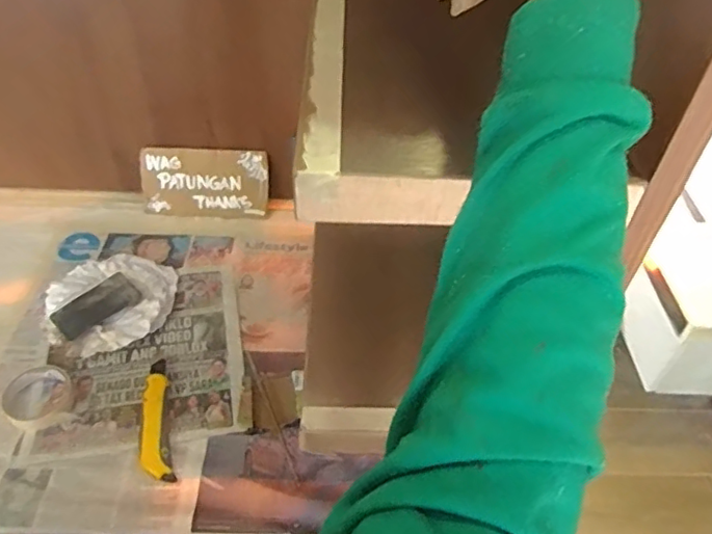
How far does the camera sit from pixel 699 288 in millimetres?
1495

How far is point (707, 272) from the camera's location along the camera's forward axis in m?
1.48

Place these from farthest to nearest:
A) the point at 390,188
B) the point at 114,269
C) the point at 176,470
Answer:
the point at 114,269 > the point at 176,470 > the point at 390,188

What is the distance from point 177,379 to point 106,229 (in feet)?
1.12

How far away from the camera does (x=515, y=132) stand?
0.24 meters

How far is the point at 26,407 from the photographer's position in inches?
30.85

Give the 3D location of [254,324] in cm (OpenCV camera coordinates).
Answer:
(-15.4, 8.7, 90.0)

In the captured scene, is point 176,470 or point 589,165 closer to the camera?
point 589,165

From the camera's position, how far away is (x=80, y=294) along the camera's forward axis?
89.1cm

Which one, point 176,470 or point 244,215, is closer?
point 176,470

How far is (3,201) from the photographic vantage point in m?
1.05

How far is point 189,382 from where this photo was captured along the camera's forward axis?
0.82m

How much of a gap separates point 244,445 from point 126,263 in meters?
0.37

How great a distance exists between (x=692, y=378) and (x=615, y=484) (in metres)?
0.38

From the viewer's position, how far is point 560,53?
23.3 cm

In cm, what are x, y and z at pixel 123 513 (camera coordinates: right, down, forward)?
(-27.4, 29.1, 70.1)

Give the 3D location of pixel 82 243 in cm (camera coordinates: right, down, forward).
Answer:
(-45.7, -3.9, 99.4)

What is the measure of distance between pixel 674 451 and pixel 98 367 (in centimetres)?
160.9

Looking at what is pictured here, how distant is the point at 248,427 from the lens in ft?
2.54

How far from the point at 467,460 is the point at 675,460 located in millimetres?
1810

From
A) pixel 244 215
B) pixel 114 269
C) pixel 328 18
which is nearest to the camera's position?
pixel 328 18

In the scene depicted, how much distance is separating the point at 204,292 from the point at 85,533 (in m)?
0.37
